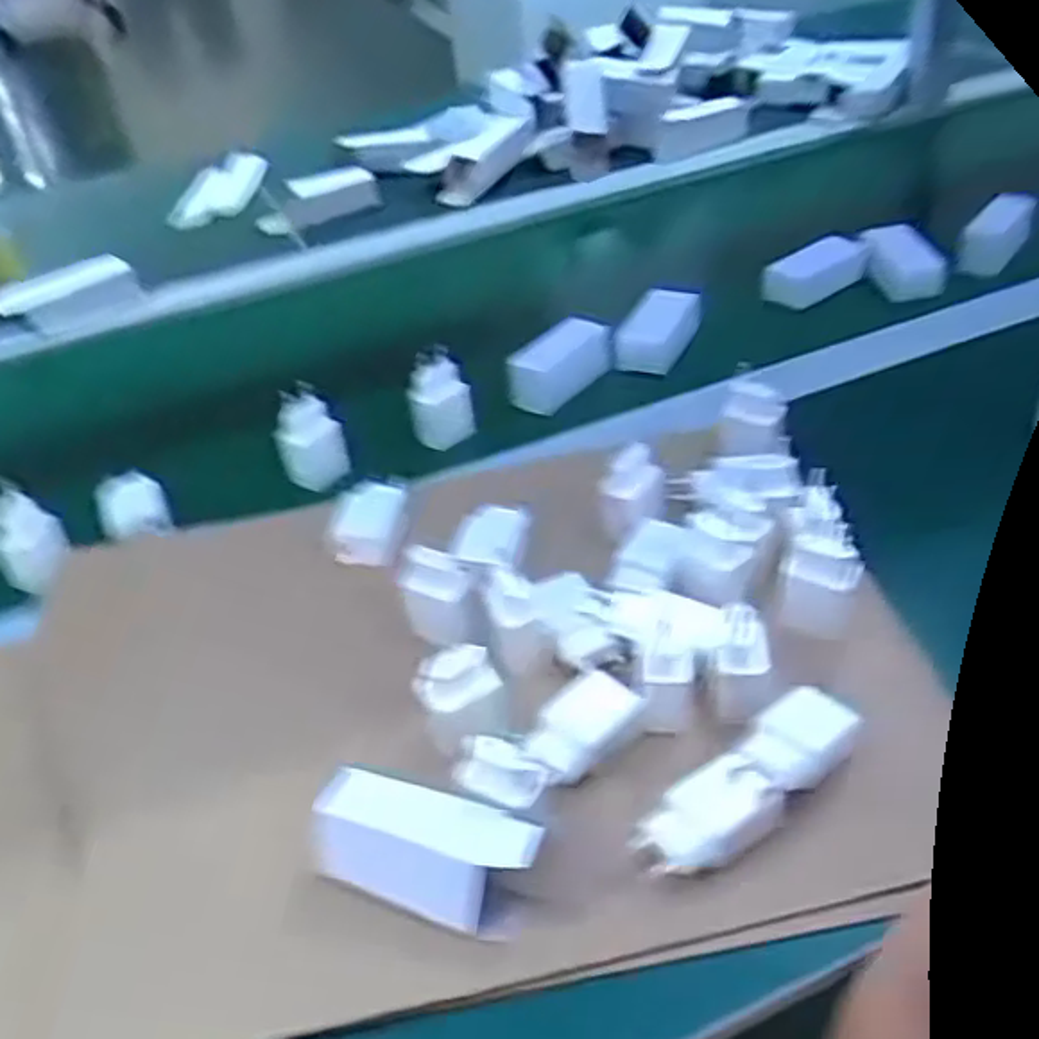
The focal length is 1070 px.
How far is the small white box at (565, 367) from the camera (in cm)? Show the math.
Edges: (511, 402), (609, 327)
Actual size ≈ 10.5 cm
Size in the image = √((609 - 511)² + (402 - 327)²) = 123 px
Distance = focal length × actual size / size in the image = 1070 × 10.5 / 123 = 91.3 cm
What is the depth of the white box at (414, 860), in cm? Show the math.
Edges: (321, 790), (529, 868)
Actual size ≈ 11.1 cm
Size in the image = √((529 - 321)² + (868 - 790)²) = 222 px
Distance = focal length × actual size / size in the image = 1070 × 11.1 / 222 = 53.5 cm
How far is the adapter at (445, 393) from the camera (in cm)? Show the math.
Edges: (431, 350), (451, 449)
Actual size ≈ 8.0 cm
Size in the image = √((451 - 431)² + (449 - 350)²) = 101 px
Distance = focal length × actual size / size in the image = 1070 × 8.0 / 101 = 84.8 cm
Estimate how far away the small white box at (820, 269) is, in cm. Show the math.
Edges: (763, 299), (866, 249)
Actual size ≈ 10.7 cm
Size in the image = √((866 - 763)² + (299 - 249)²) = 114 px
Distance = focal length × actual size / size in the image = 1070 × 10.7 / 114 = 100.4 cm
